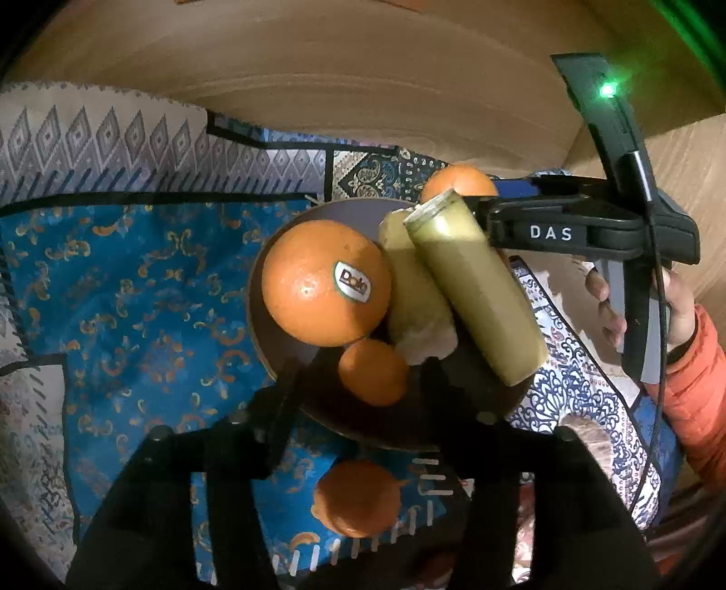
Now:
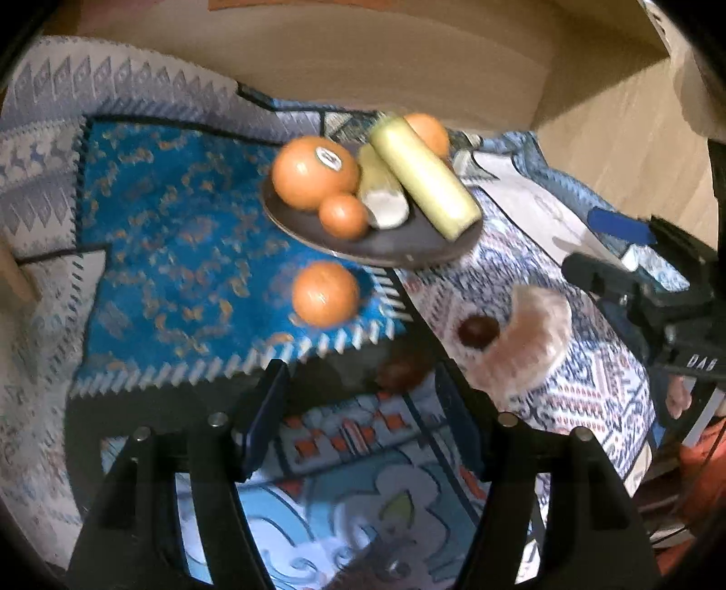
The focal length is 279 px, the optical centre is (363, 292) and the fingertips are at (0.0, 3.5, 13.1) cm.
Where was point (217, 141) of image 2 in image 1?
[180, 211]
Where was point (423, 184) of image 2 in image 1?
[488, 315]
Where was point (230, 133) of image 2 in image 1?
[199, 194]
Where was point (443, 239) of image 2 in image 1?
[498, 381]
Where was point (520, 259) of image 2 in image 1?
[565, 373]
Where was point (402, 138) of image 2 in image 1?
[463, 237]
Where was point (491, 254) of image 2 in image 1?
[538, 376]
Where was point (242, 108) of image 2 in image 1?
[216, 153]
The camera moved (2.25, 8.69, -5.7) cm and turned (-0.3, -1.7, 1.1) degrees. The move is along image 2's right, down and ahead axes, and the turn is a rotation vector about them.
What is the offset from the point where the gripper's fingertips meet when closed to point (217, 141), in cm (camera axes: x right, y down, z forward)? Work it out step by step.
Match in image 1: (180, 211)
Lens distortion: too large to triangulate
Depth by eye ≈ 19.7 cm
Right of the camera ≈ -13.0 cm
Down from the camera ≈ -13.4 cm
Offset = (right, down, depth) − fingertips = (-13.0, -13.4, 19.7) − (0.0, 3.5, 13.1) = (-13.0, -16.9, 6.6) cm
Is that point where the fingertips would close? no
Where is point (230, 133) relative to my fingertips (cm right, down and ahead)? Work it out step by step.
Match in image 1: (199, 194)
Lens distortion: too large to triangulate
Depth by eye ≈ 20.8 cm
Right of the camera ≈ -12.4 cm
Down from the camera ≈ -14.8 cm
Offset = (right, down, depth) − fingertips = (-12.4, -14.8, 20.8) − (0.0, 3.5, 13.1) = (-12.4, -18.3, 7.7) cm
Is that point where the fingertips would close? no
